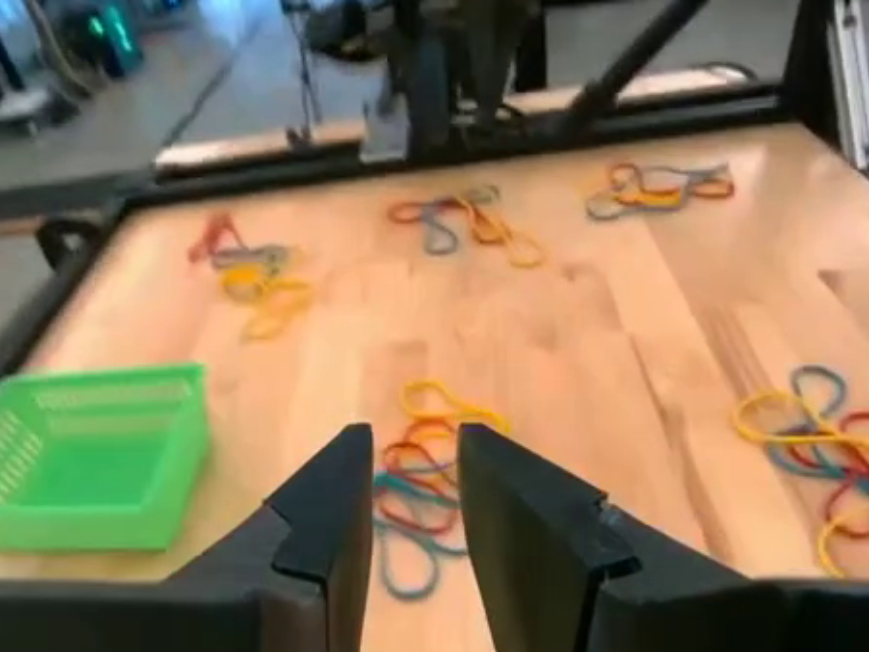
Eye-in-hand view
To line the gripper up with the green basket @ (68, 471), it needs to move 21.2 cm to the left.
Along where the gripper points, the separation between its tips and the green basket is 27.6 cm.
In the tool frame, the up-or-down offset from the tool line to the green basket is 16.6 cm down.
